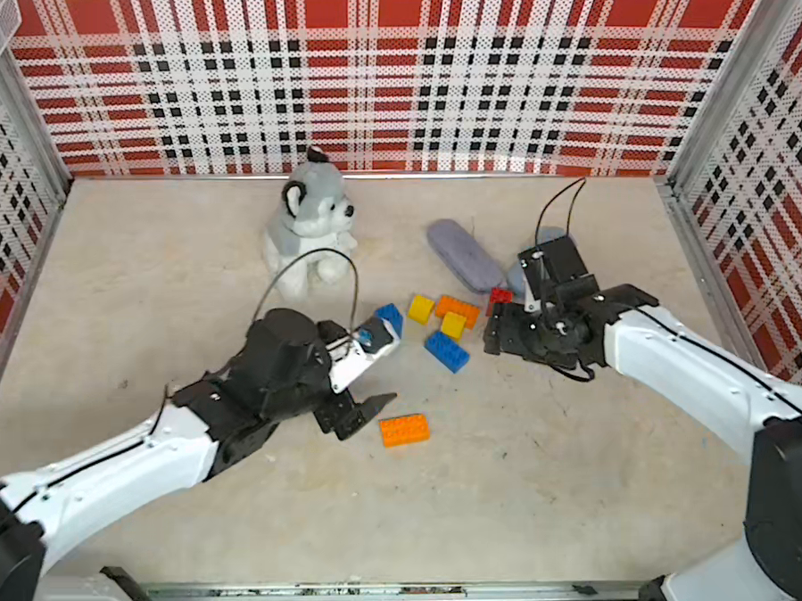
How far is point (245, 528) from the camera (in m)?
0.84
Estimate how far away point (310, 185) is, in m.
0.94
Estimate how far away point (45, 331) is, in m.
1.04
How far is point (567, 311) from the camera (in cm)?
67.1
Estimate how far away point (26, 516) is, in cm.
44.6
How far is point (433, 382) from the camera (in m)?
0.97
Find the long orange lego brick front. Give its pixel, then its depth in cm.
(397, 430), 90.6 cm
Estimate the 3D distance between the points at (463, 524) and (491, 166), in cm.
69.1
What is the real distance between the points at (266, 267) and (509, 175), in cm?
52.6
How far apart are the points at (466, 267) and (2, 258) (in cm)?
76.3
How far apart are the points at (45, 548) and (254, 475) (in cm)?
47.4
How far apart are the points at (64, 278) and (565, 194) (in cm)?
81.1
